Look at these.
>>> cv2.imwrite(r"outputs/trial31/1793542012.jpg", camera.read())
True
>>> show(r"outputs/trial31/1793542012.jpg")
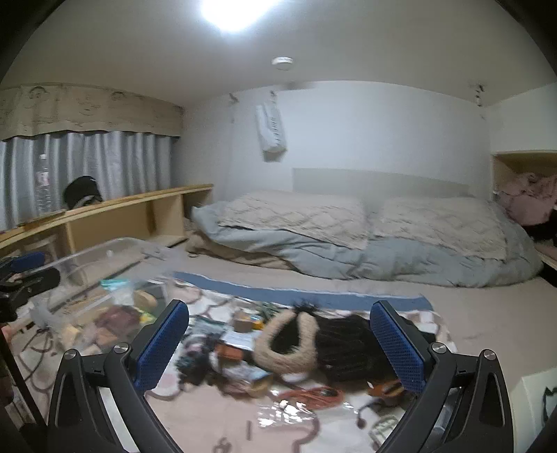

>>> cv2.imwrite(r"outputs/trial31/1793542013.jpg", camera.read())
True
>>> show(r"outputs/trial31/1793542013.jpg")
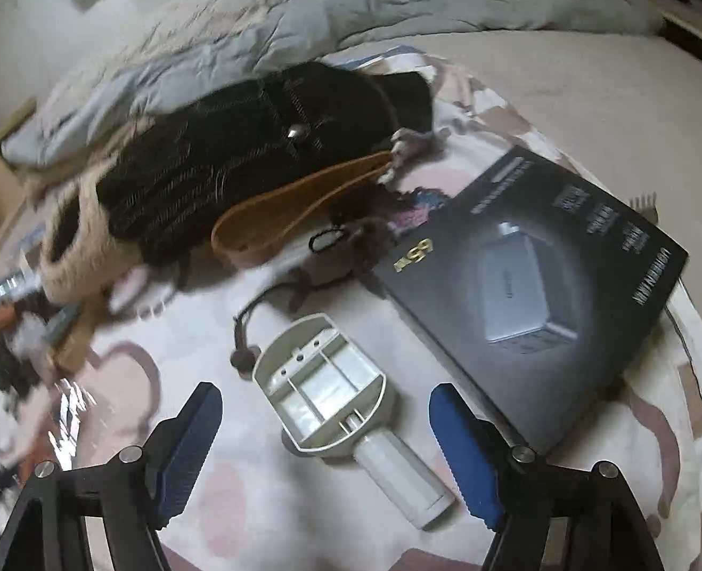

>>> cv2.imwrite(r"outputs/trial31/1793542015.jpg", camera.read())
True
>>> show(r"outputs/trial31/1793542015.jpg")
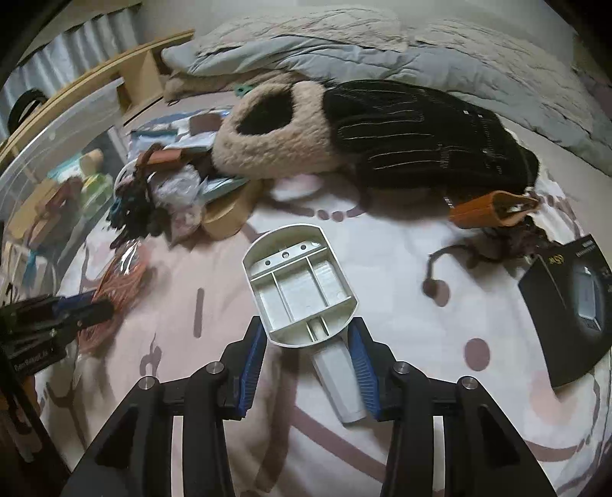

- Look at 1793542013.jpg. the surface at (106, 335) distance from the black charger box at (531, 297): 0.297 m.
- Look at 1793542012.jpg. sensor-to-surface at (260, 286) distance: 0.736 m.
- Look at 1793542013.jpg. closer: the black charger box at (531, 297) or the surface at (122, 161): The black charger box at (531, 297).
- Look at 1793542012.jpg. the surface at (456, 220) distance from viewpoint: 0.713 m.
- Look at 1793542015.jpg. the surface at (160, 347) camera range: 0.146 m.
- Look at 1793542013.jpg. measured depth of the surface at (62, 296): 0.192 m.
